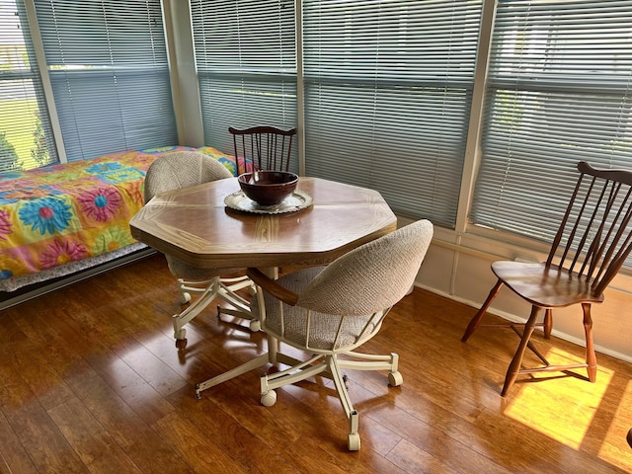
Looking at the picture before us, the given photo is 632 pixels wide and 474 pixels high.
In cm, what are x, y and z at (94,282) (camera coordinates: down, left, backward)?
(31, 148, -295)

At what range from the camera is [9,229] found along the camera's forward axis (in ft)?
7.83

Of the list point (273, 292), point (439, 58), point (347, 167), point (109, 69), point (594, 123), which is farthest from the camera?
point (109, 69)

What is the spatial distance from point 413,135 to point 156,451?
82.7 inches

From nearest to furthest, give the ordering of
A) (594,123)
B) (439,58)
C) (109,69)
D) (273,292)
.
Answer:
(273,292)
(594,123)
(439,58)
(109,69)

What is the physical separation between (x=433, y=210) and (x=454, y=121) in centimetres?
54

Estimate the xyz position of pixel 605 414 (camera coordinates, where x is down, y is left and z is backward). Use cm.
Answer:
(73, -119, -181)

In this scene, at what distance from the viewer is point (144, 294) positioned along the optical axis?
9.17ft

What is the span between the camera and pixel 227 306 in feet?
8.66

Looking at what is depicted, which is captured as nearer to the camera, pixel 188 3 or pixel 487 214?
pixel 487 214

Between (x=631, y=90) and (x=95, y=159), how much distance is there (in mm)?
3450

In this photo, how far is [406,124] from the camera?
2.67m

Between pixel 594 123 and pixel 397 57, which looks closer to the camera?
pixel 594 123

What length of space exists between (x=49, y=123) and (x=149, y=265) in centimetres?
136

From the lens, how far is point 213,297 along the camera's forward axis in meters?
2.42

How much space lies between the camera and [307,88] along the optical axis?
123 inches

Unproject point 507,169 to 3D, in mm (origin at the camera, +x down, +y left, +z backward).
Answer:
(-359, -1014, -2344)

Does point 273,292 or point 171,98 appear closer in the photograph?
point 273,292

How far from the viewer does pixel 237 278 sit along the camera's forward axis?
2699 millimetres

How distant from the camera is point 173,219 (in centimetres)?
179

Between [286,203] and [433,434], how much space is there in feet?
3.64

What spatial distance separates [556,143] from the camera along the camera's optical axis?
2150 millimetres

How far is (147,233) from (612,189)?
6.25ft
